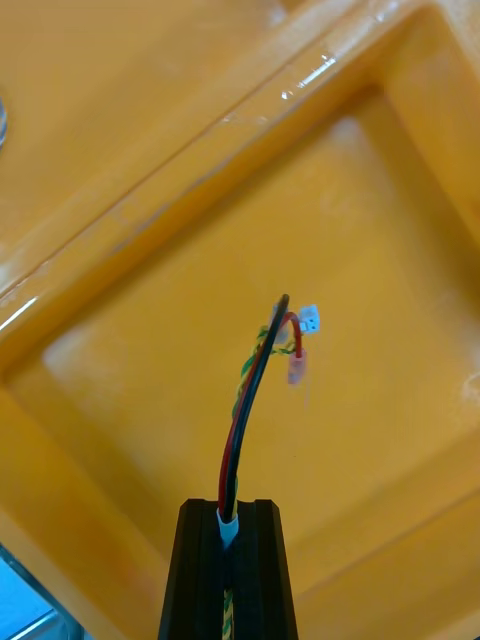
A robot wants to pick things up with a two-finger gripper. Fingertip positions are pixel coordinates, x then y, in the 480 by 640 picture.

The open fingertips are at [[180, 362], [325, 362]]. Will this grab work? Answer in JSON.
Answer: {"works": true}

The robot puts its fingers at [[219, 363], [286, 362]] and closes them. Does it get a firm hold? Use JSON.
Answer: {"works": true}

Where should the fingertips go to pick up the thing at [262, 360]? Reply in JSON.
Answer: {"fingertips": [[257, 395], [265, 326]]}

